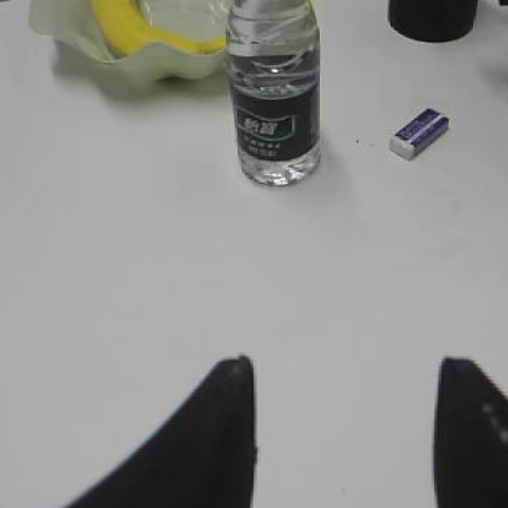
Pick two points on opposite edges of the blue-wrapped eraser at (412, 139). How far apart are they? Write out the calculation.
Actual size ≈ 4.5 cm
Opposite edges: (396, 153), (440, 116)
Size in the image = √((440 - 396)² + (153 - 116)²) = 57 px
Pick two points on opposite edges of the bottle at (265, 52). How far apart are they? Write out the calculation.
Actual size ≈ 5.4 cm
Opposite edges: (227, 52), (319, 52)
Size in the image = 319 - 227 = 92 px
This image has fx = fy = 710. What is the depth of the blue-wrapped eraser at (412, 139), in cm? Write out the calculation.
Distance = focal length × actual size / size in the image = 710 × 4.5 / 57 = 56.1 cm
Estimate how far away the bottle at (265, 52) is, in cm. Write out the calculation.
Distance = focal length × actual size / size in the image = 710 × 5.4 / 92 = 41.7 cm
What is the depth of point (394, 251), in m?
0.456
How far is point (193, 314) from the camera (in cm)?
41.9
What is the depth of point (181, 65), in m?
0.535
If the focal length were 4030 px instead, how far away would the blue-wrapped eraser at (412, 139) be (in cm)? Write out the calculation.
Distance = focal length × actual size / size in the image = 4030 × 4.5 / 57 = 318.2 cm
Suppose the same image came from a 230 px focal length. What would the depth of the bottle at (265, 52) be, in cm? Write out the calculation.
Distance = focal length × actual size / size in the image = 230 × 5.4 / 92 = 13.5 cm
